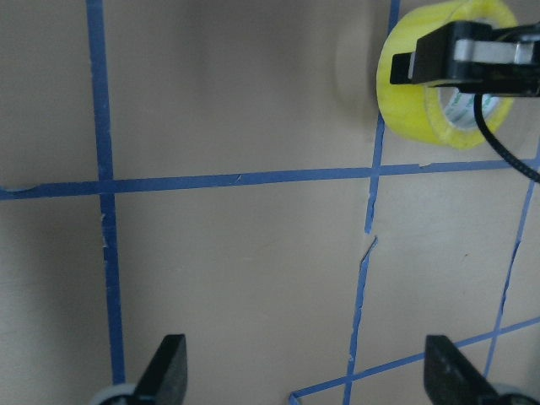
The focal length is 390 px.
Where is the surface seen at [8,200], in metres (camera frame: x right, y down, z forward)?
(-0.178, -0.003, 0.263)

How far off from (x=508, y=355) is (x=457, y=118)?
17.62 inches

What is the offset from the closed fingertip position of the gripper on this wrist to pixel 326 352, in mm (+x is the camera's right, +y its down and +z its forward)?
(46, 102, 261)

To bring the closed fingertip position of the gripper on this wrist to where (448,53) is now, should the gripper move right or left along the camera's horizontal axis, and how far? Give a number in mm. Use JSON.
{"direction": "right", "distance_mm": 77}

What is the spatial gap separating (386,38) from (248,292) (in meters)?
0.26

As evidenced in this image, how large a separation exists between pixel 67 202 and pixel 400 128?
263 millimetres

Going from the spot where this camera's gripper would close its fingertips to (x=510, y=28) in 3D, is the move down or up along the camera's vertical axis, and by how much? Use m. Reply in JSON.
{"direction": "up", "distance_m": 0.146}

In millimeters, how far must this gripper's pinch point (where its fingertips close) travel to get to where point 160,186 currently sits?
186

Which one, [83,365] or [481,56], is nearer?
[481,56]

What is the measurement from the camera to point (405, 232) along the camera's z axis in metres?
0.42

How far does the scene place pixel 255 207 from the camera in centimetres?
33.9

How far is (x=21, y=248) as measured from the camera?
27.4 cm

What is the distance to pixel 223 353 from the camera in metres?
0.37

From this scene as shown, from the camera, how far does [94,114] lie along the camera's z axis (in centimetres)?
27.0

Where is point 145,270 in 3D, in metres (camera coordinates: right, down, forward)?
(-0.102, 0.053, 0.315)

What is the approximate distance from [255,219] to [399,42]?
0.600 ft

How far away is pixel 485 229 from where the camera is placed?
0.47 meters

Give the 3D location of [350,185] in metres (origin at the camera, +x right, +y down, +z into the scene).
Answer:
(0.075, -0.018, 0.373)

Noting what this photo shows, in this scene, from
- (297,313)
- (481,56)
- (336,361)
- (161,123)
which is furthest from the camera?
(336,361)

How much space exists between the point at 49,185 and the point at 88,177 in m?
0.03

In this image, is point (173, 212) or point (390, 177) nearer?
point (173, 212)

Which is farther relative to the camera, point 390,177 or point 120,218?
point 390,177

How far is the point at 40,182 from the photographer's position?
10.55 inches

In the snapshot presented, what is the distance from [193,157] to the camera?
30.6 cm

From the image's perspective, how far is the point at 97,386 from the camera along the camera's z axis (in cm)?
32.5

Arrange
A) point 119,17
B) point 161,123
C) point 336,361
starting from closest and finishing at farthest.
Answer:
1. point 119,17
2. point 161,123
3. point 336,361

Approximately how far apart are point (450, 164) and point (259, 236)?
0.23 m
